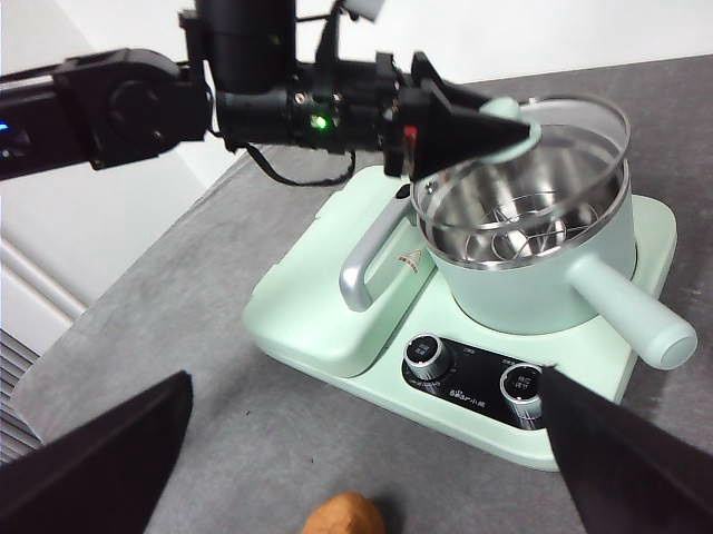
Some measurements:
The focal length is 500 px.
what is distance between pixel <100, 58> and pixel <616, 156>
Report lengths in centimeters. Leave out the unit. -> 33.0
what is distance between pixel <95, 72> and pixel <157, 424>
Report lengths in centimeters. Leave out the unit. -> 25.1
what is distance between pixel <406, 61> and pixel <580, 425>
Report lengths in centimeters. Leave out the unit. -> 85.0
